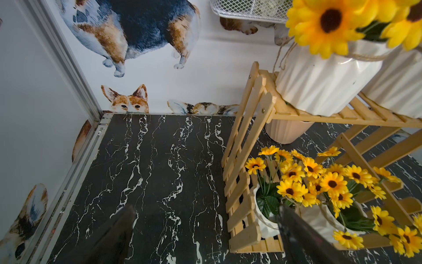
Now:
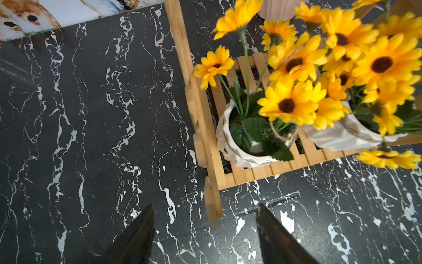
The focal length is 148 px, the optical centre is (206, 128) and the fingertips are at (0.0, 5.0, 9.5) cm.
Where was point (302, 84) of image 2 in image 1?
[296, 183]
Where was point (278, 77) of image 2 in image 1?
[285, 177]
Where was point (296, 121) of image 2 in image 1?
[294, 199]
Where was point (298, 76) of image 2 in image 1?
[294, 179]
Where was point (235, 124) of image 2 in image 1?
[259, 199]
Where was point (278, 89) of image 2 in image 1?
[286, 183]
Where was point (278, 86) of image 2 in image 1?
[286, 181]
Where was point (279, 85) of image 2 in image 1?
[286, 181]
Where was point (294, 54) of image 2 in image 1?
[292, 169]
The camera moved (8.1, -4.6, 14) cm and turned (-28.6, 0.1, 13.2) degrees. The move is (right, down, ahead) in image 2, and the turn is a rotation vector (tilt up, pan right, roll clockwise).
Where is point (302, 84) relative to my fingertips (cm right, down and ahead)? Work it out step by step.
Match in image 1: (296, 183)
Lens distortion: small
Corrected for the turn = (296, 183) rotated by (28.6, -0.1, -13.2) degrees = (295, 86)
Parallax in x = 295 - 302 = -7 px, too small to triangulate
Estimated depth ~ 9.9 cm
Right of the camera ~ 6.5 cm
Down from the camera ~ -2.8 cm
Offset = (right, down, depth) - fingertips = (6.5, -2.8, 9.9) - (0.0, 5.0, 9.5) = (6.5, -7.8, 0.4) cm
Between the fingers? no
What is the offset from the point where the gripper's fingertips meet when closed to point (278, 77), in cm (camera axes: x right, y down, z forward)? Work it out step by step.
Match in image 1: (285, 177)
Lens distortion: small
Corrected for the turn = (285, 177) rotated by (28.6, -0.1, -13.2) degrees = (285, 83)
Parallax in x = 285 - 278 = 7 px, too small to triangulate
Estimated depth ~ 10.5 cm
Right of the camera = (x - centre x) * depth / focal length = (278 - 206) * 10.5 / 148 = 5.1 cm
Down from the camera = (y - centre y) * depth / focal length = (77 - 128) * 10.5 / 148 = -3.6 cm
Offset = (right, down, depth) - fingertips = (5.1, -3.6, 10.5) - (0.0, 5.0, 9.5) = (5.1, -8.6, 1.0) cm
Between the fingers? no
